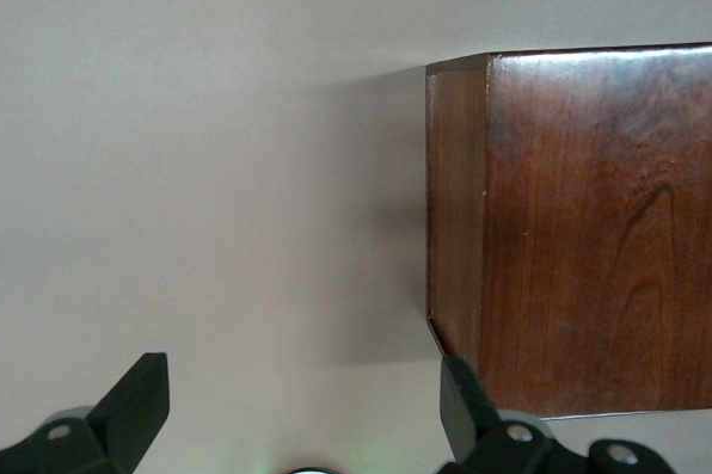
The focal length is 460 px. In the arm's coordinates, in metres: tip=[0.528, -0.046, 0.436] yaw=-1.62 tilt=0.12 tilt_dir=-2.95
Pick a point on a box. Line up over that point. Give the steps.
Box: at (581, 223)
Where the gripper would land: (315, 181)
Gap right in the image ~ 0.232 m
Gap up in the image ~ -0.007 m
Image right, in the arm's axes = (cos(yaw), sin(yaw)) = (cos(-1.62), sin(-1.62)) = (-0.049, -0.999)
Image up, in the arm's axes = (-sin(yaw), cos(yaw)) = (0.999, -0.049)
Move = gap right * image right + gap up * image up = 0.232 * (-0.049, -0.999) + (-0.007) * (0.999, -0.049) = (-0.018, -0.231) m
Target = tip + move = (0.528, -0.046) + (-0.018, -0.231) = (0.510, -0.277) m
Distance to move = sqrt((-0.018)**2 + (-0.231)**2) = 0.232 m
Lined up before the move (within 0.02 m)? 0.232 >= 0.02, so no
